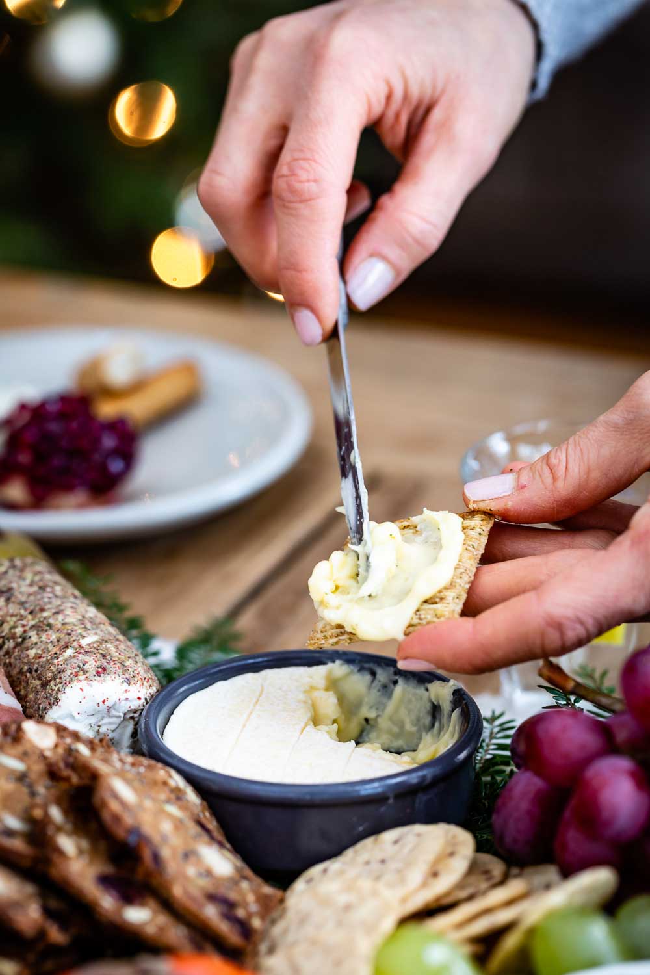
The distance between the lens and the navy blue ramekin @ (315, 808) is 41.4 centimeters.
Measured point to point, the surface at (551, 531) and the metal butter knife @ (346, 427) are 7.3 centimeters apart.
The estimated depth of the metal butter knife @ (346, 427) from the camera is 48.4 centimeters.
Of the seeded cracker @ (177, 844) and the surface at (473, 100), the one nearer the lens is the seeded cracker @ (177, 844).
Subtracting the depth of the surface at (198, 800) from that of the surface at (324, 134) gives 11.7 centimeters.
